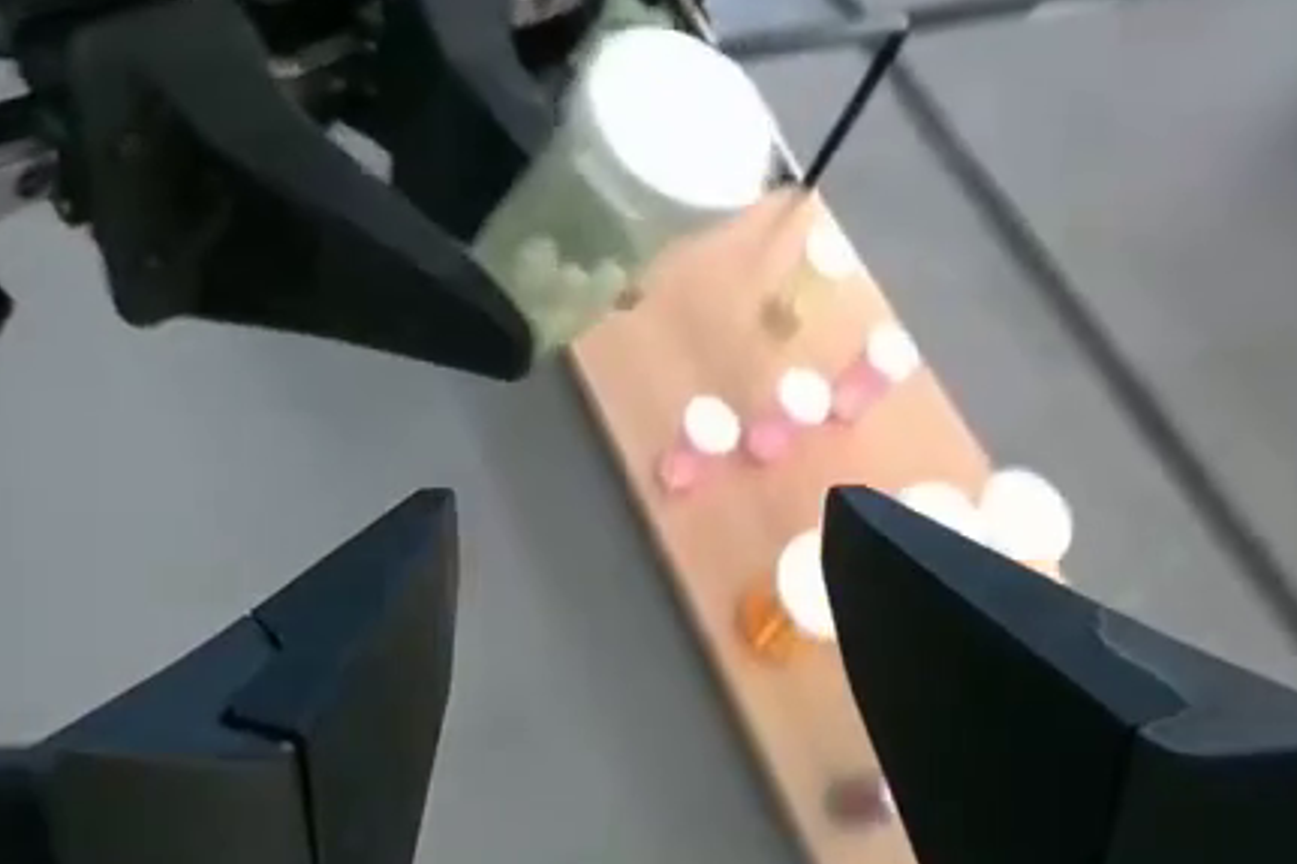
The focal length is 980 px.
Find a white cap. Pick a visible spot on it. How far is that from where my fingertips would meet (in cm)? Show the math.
Where the fingertips would meet: pixel (660, 548), depth ≈ 10.9 cm
White cap: pixel (1021, 504), depth ≈ 46.1 cm
Ahead = object depth - fingertip depth = 46.1 - 10.9 = 35.2 cm
Right of the fingertips ≈ 20.6 cm
Down from the fingertips ≈ 4.0 cm
Straight-line distance = √(ahead² + right² + down²) = √(35.2² + 20.6² + 4.0²) = 41.0 cm
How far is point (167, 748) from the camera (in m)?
0.055
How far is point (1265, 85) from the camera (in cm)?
226.5
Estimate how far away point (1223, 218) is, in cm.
201.3
